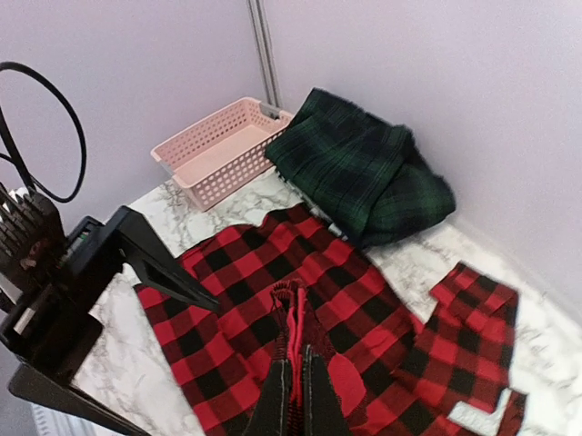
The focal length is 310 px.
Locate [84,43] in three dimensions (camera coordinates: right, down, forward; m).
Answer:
(-0.405, -0.350, 0.480)

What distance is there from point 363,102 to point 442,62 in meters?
0.21

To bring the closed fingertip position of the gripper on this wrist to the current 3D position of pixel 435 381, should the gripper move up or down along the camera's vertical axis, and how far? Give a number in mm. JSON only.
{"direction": "down", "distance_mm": 162}

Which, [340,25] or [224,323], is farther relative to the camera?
[340,25]

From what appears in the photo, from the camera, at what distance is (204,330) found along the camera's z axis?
1.458 ft

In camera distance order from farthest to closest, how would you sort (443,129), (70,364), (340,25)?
1. (340,25)
2. (443,129)
3. (70,364)

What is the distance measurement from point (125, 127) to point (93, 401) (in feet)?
2.11

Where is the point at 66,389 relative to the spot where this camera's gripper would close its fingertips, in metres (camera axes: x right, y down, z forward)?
(-0.117, 0.041, 0.028)

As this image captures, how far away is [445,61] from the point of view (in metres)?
0.39

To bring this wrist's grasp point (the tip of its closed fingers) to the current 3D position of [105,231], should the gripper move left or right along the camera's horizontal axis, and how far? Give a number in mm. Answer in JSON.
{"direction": "left", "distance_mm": 111}

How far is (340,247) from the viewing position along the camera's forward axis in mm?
514

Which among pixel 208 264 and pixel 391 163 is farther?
pixel 208 264

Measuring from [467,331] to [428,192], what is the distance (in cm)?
22.6

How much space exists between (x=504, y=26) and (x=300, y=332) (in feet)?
1.41

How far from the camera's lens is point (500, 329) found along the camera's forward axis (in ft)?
1.22

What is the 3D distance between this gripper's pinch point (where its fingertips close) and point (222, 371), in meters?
0.36

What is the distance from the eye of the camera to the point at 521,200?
0.39 metres

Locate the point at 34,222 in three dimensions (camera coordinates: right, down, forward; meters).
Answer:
(-0.098, 0.003, 0.096)

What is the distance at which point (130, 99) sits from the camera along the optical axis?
0.62 meters

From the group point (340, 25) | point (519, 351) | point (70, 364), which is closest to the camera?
point (70, 364)

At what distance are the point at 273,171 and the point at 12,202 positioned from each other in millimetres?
612

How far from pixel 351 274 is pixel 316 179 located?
168mm

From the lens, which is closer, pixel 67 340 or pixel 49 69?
pixel 67 340

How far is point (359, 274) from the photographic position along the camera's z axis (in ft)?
1.60

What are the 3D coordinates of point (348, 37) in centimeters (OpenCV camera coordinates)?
(12.2, -33.3, 51.3)

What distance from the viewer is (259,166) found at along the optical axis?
669 mm

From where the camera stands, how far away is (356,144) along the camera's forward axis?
20.56 inches
